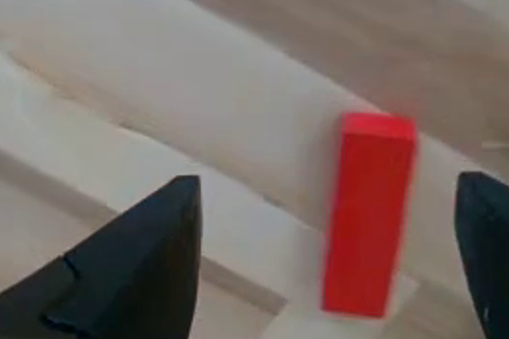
Is the red bar's width under 1 cm?
No.

I want to know how far the red bar is from the camera. Round it.
Roughly 22 cm.

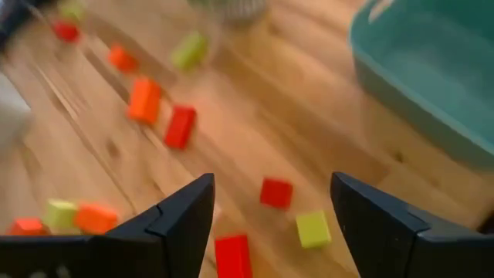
Is the yellow-green cube at (312,228)'s width under 7 cm?
Yes.

I want to know how far the yellow-green cube at (312,228) is from the camera. Round it.
Roughly 25 cm.

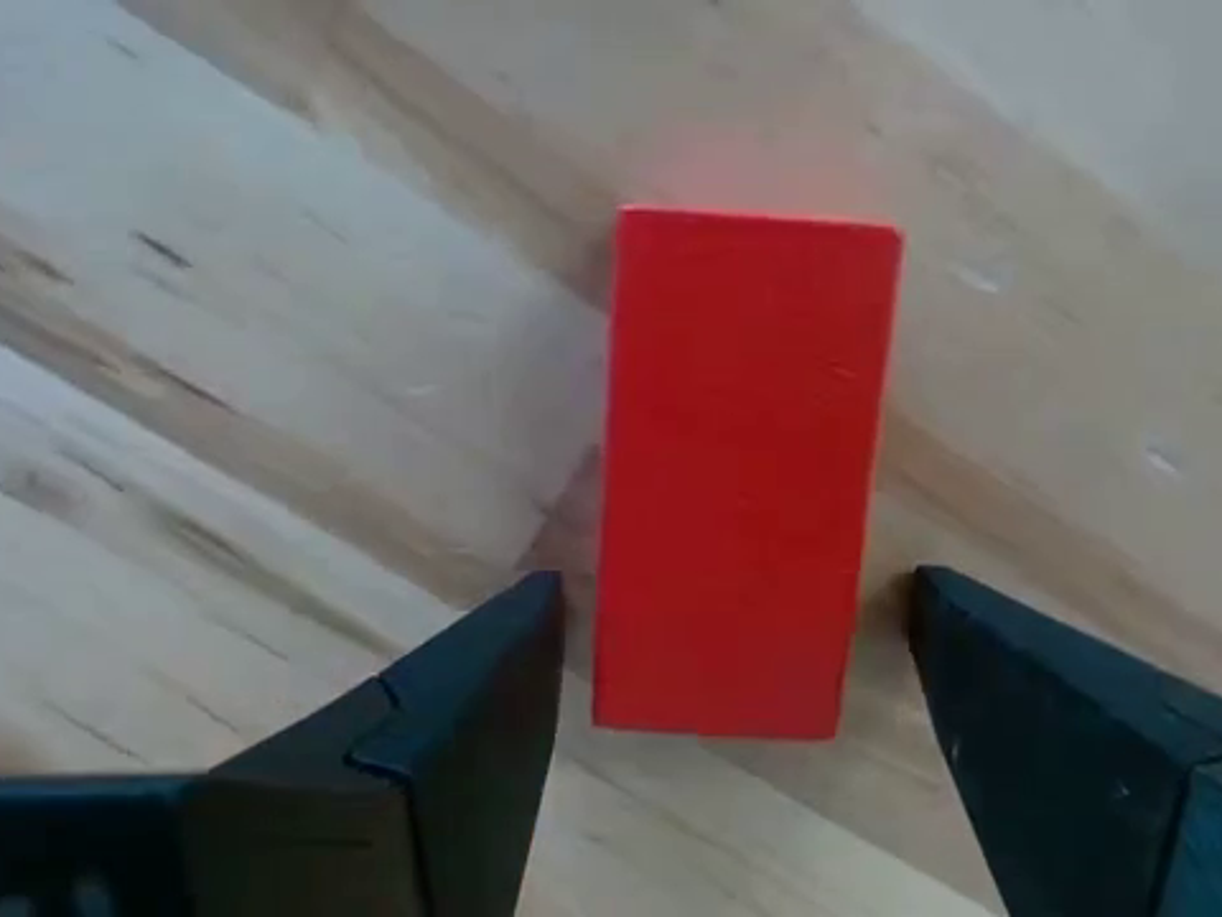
I want to know how far the red bar is from the camera. Round it.
Roughly 9 cm.

